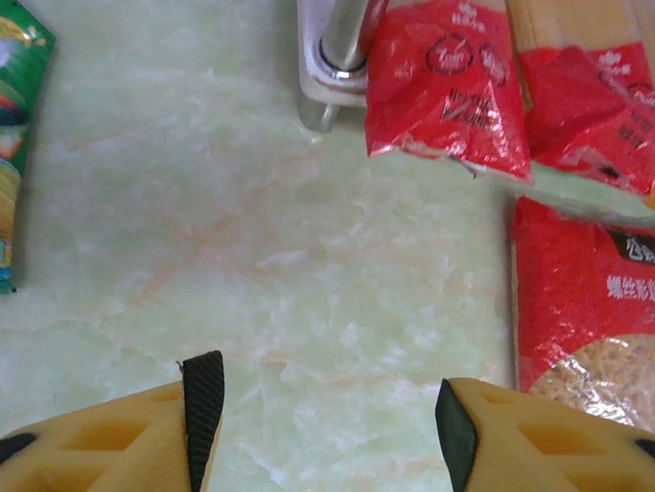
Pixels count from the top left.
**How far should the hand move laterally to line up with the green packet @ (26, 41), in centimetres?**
17.5 centimetres left

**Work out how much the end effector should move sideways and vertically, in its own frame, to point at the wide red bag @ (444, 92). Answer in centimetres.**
4.8 centimetres right; 4.6 centimetres up

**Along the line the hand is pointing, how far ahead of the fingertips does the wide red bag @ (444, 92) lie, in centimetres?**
11.7 centimetres

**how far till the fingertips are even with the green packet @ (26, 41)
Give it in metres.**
0.180 metres

